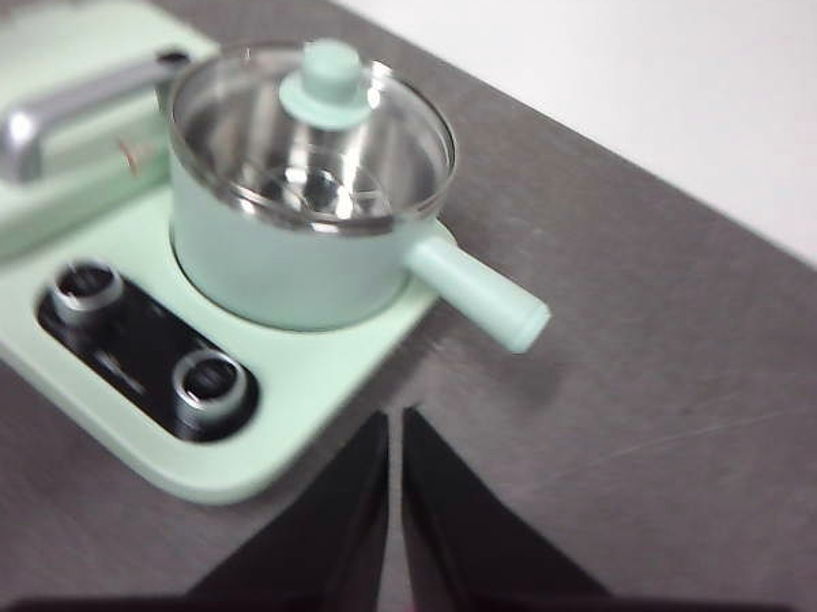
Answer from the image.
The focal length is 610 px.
Query: Robot, how far are your fingertips from the pot handle at (479, 295) in centimeters?
Result: roughly 20.7 centimetres
